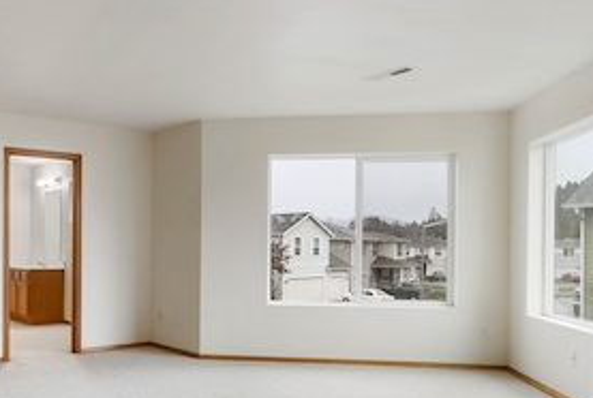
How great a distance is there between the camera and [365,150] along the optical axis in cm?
618

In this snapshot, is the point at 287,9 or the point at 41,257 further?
the point at 41,257

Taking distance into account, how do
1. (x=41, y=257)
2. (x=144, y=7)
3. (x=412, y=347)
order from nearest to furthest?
(x=144, y=7), (x=412, y=347), (x=41, y=257)

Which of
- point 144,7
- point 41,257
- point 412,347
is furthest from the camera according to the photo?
point 41,257

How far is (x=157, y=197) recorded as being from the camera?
22.1ft

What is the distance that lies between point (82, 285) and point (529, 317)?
4.11 metres

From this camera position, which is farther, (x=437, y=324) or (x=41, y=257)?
(x=41, y=257)

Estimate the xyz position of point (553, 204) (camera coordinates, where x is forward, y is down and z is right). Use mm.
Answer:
(5606, 70, 2009)

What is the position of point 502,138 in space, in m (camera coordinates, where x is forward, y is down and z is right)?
(6.13, -0.51, 1.76)

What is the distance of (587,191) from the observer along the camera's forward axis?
5.03 meters

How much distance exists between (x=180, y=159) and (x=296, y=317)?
198 cm

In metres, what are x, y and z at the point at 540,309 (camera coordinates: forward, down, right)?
(5.71, 0.95, 1.98)

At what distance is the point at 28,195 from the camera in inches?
371

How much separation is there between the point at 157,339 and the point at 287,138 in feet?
8.35

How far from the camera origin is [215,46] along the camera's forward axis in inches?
157

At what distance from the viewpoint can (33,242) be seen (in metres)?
9.39

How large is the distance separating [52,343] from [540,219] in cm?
503

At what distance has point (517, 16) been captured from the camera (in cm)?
375

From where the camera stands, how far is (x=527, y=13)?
373 centimetres

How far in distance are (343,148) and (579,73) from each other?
200 cm

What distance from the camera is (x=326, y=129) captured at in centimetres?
620

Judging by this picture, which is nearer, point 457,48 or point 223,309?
point 457,48

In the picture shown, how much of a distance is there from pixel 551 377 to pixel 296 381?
76.4 inches
